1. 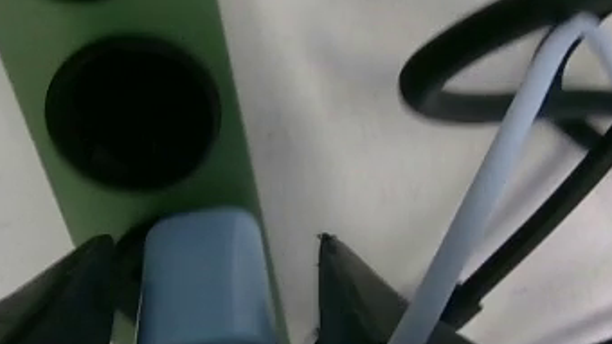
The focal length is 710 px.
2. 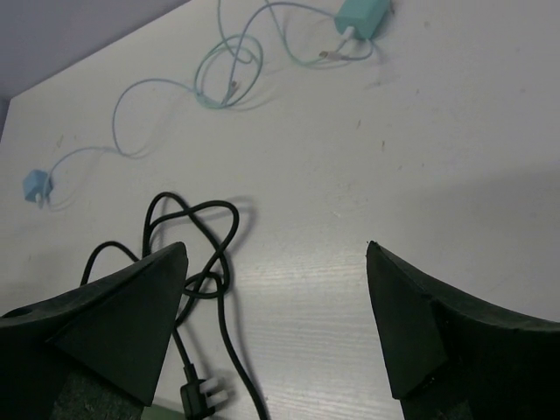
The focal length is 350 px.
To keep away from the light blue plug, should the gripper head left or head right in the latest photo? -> left
